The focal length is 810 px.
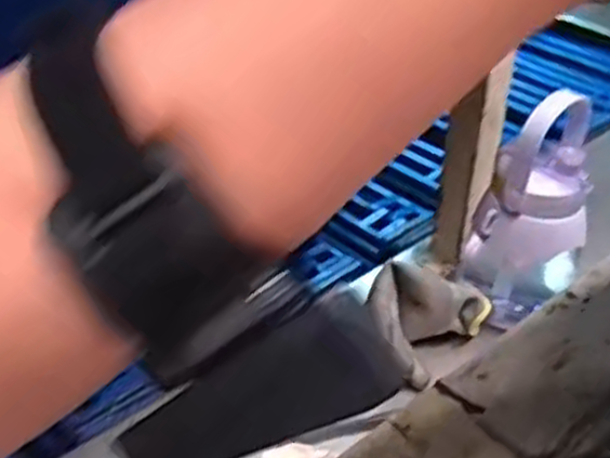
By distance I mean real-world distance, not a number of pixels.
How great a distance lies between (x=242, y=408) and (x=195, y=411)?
12 millimetres

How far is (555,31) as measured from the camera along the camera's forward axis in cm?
147.5

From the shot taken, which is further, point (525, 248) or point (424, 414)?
point (525, 248)

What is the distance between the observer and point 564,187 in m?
0.72

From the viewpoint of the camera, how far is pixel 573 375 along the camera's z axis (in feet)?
1.75

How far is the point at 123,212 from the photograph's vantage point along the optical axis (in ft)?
0.56

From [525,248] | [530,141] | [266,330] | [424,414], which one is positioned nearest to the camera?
[266,330]

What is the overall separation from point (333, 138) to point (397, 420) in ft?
1.12

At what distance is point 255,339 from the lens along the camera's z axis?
19.3cm

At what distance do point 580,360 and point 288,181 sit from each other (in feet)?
1.37

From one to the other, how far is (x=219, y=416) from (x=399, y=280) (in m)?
0.55

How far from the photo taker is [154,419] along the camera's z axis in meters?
0.20

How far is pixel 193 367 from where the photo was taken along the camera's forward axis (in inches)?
7.64

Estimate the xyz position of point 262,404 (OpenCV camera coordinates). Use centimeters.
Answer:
(-1.0, 4.2, 19.7)

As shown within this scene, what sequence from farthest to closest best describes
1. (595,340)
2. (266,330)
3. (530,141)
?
(530,141) > (595,340) > (266,330)

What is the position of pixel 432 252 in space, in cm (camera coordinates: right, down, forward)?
(13.8, 2.6, 88.2)

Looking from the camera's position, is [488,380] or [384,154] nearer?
[384,154]

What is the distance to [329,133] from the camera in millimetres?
185

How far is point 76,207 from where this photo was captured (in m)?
0.17

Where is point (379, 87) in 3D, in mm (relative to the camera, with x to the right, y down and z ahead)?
(17, -32, 185)

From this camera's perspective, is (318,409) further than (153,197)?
Yes

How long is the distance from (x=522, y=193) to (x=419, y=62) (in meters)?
0.55

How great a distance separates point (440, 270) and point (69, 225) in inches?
28.54
